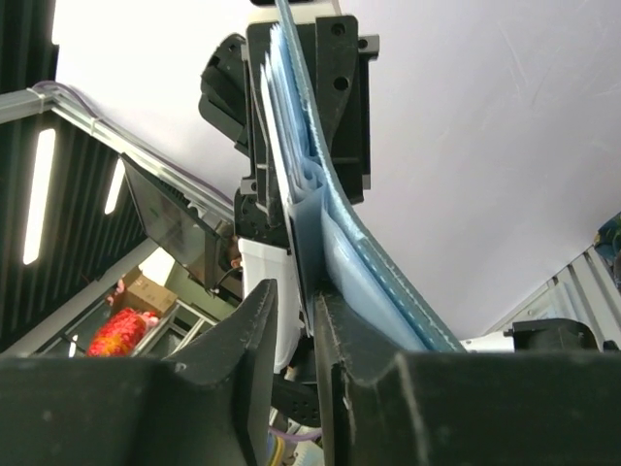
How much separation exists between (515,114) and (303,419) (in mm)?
486

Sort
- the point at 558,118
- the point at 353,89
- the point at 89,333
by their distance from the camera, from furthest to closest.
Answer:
the point at 89,333
the point at 558,118
the point at 353,89

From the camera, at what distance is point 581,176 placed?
59.8 centimetres

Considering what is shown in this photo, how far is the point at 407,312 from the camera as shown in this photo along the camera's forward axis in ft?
0.37

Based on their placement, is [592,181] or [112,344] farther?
[112,344]

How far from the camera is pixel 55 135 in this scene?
2.79 metres

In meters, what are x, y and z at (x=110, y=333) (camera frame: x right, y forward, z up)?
(-1.829, 3.760, -0.918)

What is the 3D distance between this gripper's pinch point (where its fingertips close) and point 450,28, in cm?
53.3

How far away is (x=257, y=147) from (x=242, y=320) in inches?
6.43

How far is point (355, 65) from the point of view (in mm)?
220

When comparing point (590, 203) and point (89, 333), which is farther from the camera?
point (89, 333)

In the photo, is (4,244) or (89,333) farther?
(89,333)

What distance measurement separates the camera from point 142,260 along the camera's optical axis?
14.254 ft

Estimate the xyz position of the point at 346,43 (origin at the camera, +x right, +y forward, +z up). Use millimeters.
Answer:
(19, 220, 99)

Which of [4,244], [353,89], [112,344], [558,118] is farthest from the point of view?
[112,344]

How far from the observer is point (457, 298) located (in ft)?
2.47

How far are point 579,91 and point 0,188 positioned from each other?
3028mm

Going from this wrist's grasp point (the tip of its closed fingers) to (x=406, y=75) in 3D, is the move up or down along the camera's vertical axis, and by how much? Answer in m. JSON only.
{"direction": "up", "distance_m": 0.243}

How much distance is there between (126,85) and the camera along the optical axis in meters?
0.72

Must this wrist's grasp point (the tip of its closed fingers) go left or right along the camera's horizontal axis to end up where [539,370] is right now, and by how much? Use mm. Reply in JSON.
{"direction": "right", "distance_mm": 25}

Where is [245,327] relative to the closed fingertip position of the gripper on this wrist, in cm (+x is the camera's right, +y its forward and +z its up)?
(-0.9, -5.2, -0.2)

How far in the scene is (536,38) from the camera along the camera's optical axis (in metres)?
0.53

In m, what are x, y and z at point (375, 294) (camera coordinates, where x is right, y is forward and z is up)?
(0.019, 0.120, -0.018)

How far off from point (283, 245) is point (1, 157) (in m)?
2.79

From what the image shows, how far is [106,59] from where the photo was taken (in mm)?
710

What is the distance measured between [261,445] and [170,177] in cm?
73.2

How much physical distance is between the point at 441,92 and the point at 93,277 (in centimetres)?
445.1
